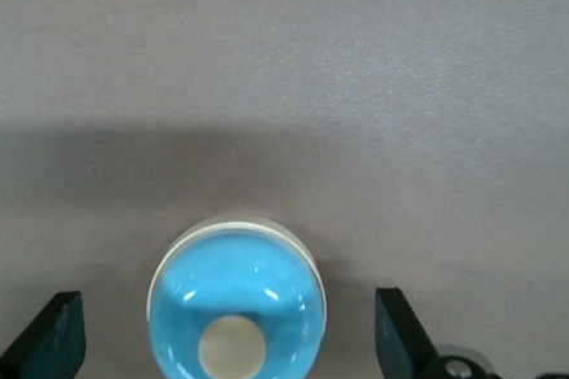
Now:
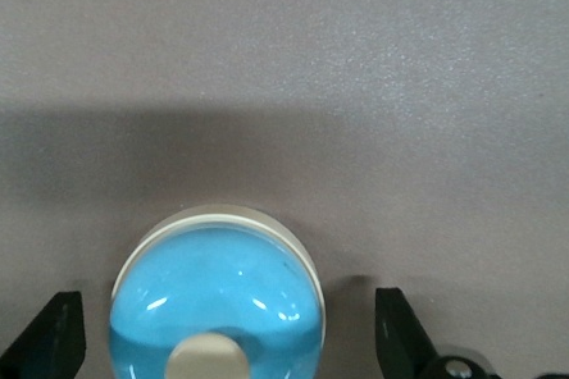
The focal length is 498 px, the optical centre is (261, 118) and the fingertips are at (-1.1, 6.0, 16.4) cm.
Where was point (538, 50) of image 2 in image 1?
[503, 86]
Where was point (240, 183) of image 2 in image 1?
[254, 196]
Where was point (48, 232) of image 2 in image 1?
[74, 232]
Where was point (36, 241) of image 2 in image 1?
[63, 239]
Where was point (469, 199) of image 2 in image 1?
[446, 210]
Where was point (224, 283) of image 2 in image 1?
[243, 278]
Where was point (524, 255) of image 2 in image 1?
[494, 257]
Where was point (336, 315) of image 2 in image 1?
[335, 307]
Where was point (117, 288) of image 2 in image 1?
[154, 283]
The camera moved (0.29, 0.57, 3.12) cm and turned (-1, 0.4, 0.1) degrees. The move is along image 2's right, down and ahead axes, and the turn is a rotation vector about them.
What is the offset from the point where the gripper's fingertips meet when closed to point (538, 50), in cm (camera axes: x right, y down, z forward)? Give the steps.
Same point in image 1: (503, 86)
Lens distortion: small
Corrected for the turn = (503, 86) rotated by (1, -0.4, -0.1) degrees = (499, 77)
Parallax in x = 499 - 538 = -39 px
Pixels from centre = 499 - 261 = 238 px
Depth = (focal length · move right - pixels from centre · move ahead) / parallax = (498 · 0.29 - 238 · 3.12) / (-39) = (144.42 - 742.56) / (-39) = -598.14 / (-39) = 15.3 cm
Right of the camera = (x - centre x) · depth / focal length = (538 - 261) · 15.3 / 498 = 8.5 cm
Down from the camera = (y - centre y) · depth / focal length = (50 - 118) · 15.3 / 498 = -2.1 cm
Offset = (right, down, depth) - fingertips = (8.5, -2.1, 15.3) - (-1.1, 6.0, 16.4) = (9.6, -8.1, -1.1) cm
Would the fingertips close on that exact spot? no
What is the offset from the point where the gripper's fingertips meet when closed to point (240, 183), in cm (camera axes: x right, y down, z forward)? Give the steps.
Same point in image 1: (254, 196)
Lens distortion: small
Corrected for the turn = (254, 196) rotated by (1, -0.4, -0.1) degrees = (251, 187)
Parallax in x = 251 - 240 = 11 px
Pixels from centre = 251 - 261 = -10 px
Depth = (focal length · move right - pixels from centre · move ahead) / parallax = (498 · 0.29 - (-10) · 3.12) / 11 = (144.42 - (-31.2)) / 11 = 175.62 / 11 = 16.0 cm
Right of the camera = (x - centre x) · depth / focal length = (240 - 261) · 16.0 / 498 = -0.7 cm
Down from the camera = (y - centre y) · depth / focal length = (183 - 118) · 16.0 / 498 = 2.1 cm
Offset = (right, down, depth) - fingertips = (-0.7, 2.1, 16.0) - (-1.1, 6.0, 16.4) = (0.4, -3.9, -0.4) cm
Would the fingertips close on that exact spot? no
